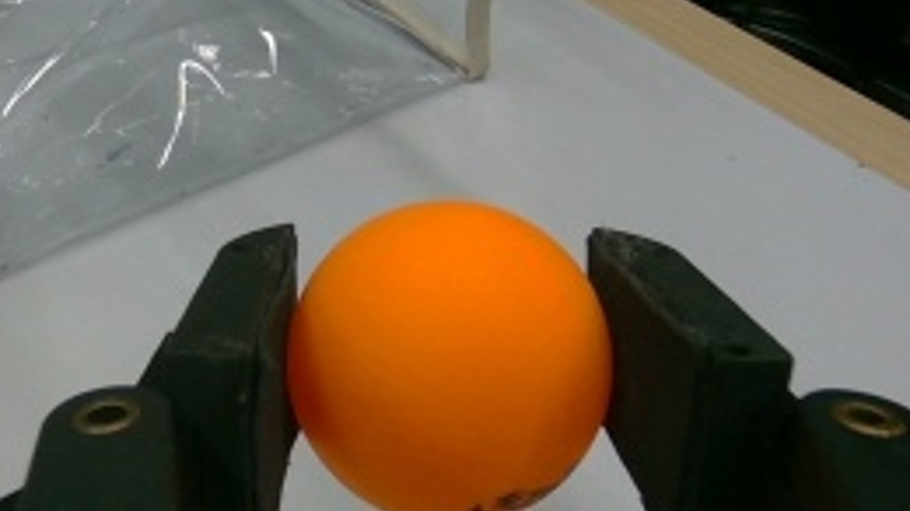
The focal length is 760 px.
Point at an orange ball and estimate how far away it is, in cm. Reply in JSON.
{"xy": [449, 355], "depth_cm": 7.2}
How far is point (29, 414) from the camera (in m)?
0.207
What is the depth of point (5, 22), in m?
0.339
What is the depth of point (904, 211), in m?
0.307
